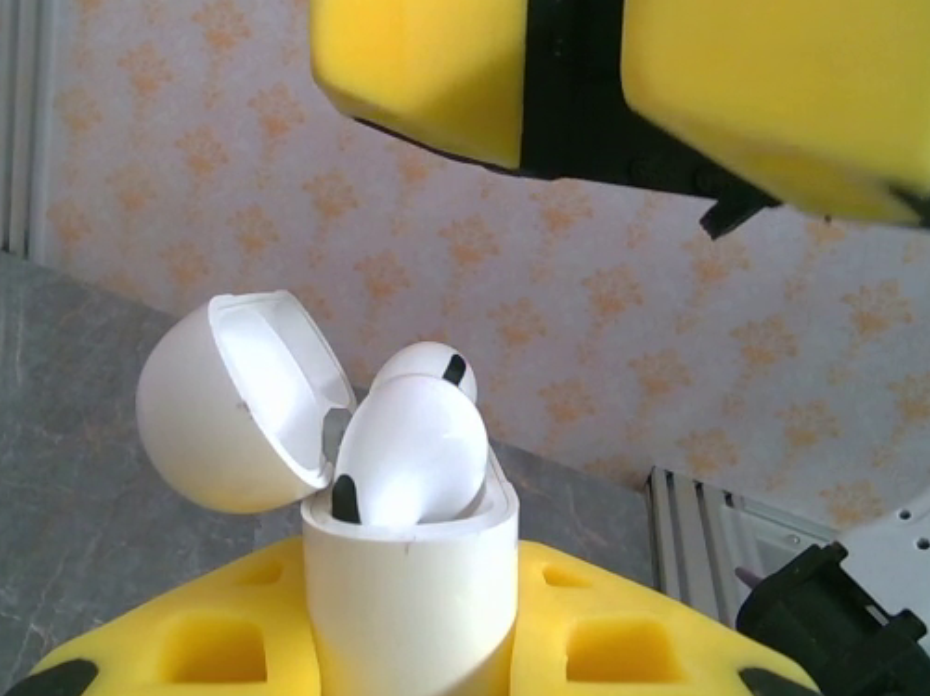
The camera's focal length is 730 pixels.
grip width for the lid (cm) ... 2.0
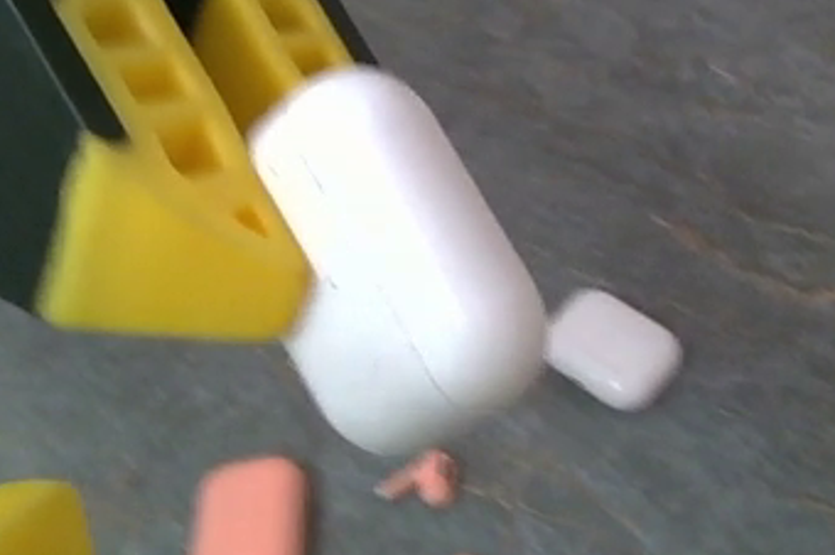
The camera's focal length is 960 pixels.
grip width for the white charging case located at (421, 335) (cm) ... 3.2
